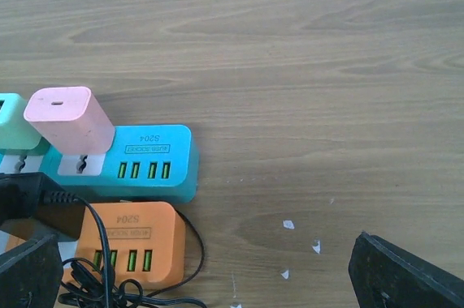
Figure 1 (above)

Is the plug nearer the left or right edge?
Left
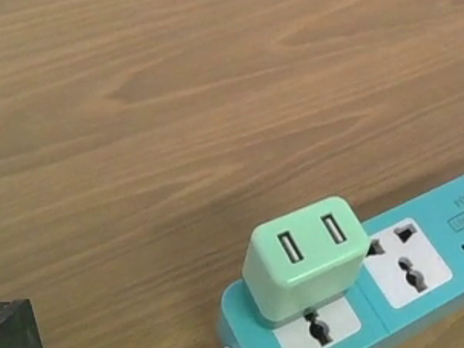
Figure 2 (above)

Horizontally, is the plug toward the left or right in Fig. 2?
Right
